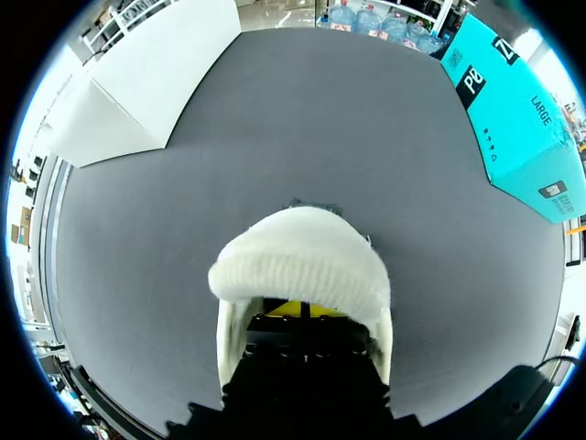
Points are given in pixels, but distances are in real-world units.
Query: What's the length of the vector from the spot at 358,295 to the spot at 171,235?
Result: About 17.4 centimeters
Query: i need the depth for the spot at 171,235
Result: About 15.2 centimeters
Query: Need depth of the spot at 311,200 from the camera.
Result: About 15.7 centimeters
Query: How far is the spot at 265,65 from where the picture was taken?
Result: About 19.0 centimeters
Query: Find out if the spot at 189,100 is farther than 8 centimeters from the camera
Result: Yes
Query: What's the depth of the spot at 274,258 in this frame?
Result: About 6.0 centimeters
